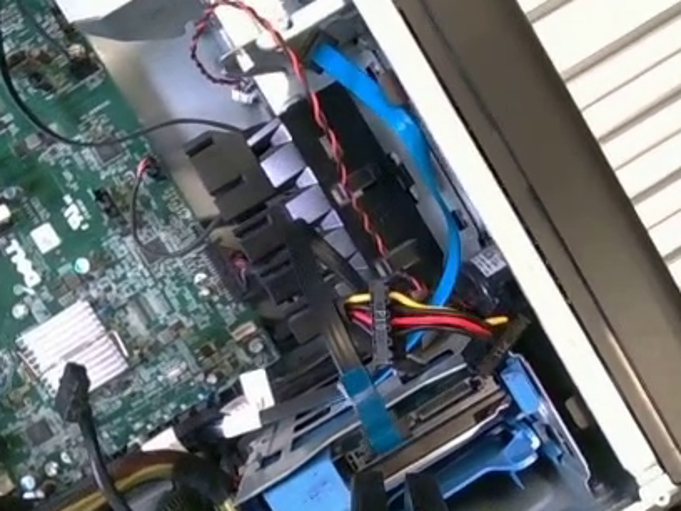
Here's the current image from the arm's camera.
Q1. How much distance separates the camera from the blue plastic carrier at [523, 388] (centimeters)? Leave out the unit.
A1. 22

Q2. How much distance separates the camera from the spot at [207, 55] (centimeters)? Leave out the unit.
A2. 37

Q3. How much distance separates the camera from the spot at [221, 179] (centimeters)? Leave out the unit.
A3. 29

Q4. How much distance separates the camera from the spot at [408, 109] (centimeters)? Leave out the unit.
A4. 22

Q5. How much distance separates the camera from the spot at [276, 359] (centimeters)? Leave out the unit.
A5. 36

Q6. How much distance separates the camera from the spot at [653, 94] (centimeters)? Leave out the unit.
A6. 39

